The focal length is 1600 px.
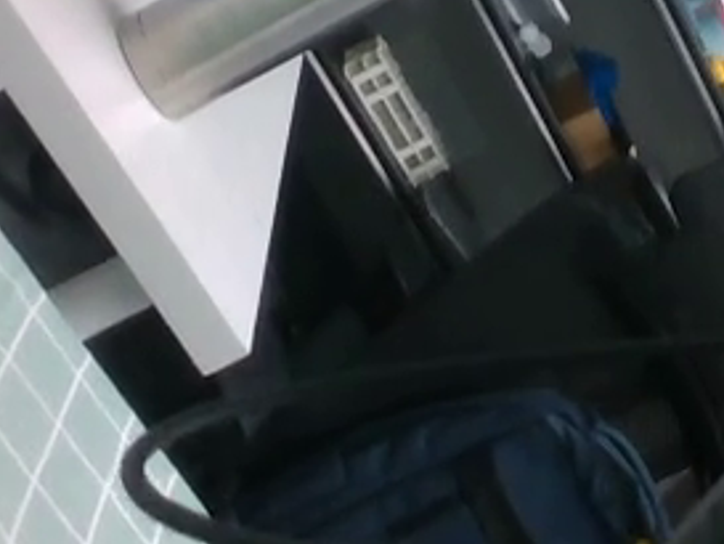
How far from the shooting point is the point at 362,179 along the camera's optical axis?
2.609 m

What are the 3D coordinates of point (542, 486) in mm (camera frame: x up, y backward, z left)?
(-218, -1623, -183)

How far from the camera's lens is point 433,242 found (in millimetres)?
2666

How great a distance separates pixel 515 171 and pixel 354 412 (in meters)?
1.046

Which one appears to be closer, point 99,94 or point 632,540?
point 99,94

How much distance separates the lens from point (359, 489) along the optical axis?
5.380ft

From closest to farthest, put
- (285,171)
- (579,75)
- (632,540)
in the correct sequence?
(285,171), (632,540), (579,75)

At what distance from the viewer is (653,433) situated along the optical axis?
1.797m

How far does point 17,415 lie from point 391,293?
191.7 cm

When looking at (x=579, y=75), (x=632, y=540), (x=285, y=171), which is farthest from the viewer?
(x=579, y=75)

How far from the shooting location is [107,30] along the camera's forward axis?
105.4cm

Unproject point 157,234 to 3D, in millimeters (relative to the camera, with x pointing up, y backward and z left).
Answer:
(23, -986, 125)

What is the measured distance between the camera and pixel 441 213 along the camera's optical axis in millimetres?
2702

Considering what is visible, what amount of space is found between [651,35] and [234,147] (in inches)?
63.28

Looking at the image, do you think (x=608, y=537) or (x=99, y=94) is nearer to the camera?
(x=99, y=94)

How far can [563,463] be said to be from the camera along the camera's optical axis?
5.337 ft

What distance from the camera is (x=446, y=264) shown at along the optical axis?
8.772 feet

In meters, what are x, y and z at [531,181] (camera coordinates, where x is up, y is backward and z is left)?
(0.152, -2.685, -0.286)

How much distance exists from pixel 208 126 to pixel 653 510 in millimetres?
733

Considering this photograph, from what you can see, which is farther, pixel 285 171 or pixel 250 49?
pixel 285 171

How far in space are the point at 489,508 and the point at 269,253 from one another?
55.9 cm

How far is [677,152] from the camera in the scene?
2.739 meters

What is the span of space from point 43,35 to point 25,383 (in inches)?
11.38
